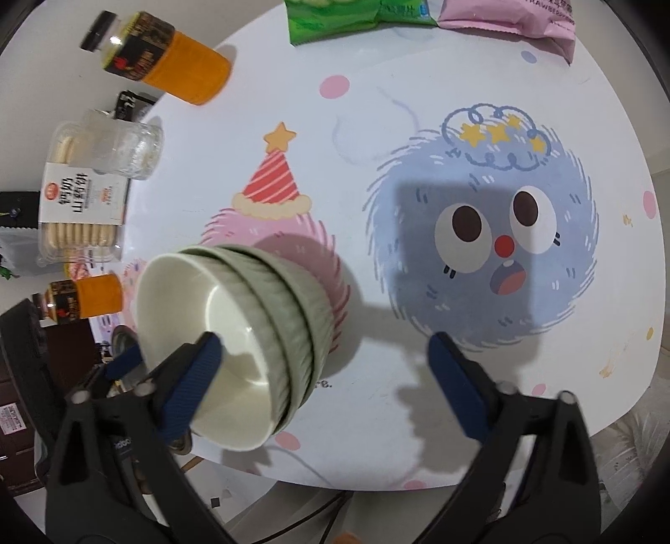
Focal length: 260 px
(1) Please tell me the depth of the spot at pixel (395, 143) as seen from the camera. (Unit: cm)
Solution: 16
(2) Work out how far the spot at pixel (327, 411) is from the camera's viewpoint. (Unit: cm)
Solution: 20
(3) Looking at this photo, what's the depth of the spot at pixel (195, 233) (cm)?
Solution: 24
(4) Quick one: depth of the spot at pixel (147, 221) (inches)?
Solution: 11
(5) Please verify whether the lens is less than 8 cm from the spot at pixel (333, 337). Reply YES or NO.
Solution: NO.
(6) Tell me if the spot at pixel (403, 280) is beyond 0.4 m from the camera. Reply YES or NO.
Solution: NO.
